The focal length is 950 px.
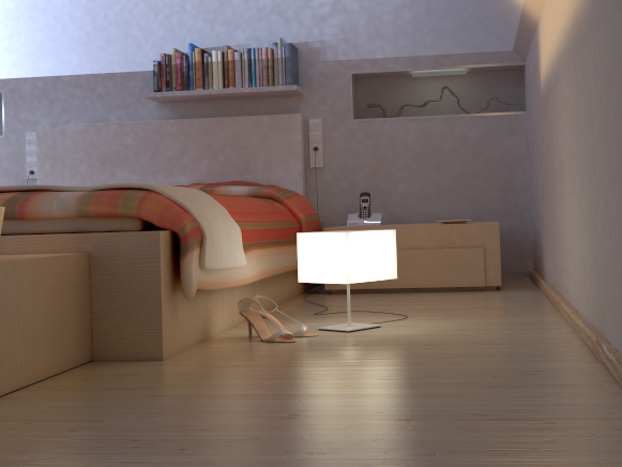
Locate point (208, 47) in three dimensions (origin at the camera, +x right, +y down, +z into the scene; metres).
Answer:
(-0.62, -1.13, 5.74)

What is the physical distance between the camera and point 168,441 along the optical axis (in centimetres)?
168

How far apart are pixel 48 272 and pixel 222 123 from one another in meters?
3.28

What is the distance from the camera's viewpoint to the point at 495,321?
10.8 ft

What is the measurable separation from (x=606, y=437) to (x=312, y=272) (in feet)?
5.52

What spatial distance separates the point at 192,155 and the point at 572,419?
13.7ft

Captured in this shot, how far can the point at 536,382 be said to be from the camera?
2107 millimetres

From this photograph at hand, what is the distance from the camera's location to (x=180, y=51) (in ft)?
18.6

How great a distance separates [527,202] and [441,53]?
101 centimetres

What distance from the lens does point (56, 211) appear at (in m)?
2.80

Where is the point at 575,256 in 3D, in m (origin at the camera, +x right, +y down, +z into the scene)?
(0.86, 0.07, 3.06)

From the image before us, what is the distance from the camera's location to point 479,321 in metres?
3.31

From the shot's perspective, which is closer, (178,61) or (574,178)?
(574,178)

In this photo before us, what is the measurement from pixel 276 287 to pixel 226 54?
191cm

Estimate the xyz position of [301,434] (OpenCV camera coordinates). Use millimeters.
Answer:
(-17, 355, 1700)

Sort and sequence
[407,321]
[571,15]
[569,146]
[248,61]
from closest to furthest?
1. [571,15]
2. [569,146]
3. [407,321]
4. [248,61]

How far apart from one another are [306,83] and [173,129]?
84cm

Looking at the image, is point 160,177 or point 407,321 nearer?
point 407,321

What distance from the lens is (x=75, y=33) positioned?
19.3 feet

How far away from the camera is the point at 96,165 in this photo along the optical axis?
18.9ft

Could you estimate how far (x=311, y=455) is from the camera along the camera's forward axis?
155 cm

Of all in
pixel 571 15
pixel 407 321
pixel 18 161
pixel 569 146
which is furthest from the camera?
pixel 18 161

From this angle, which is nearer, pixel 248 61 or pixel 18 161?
pixel 248 61
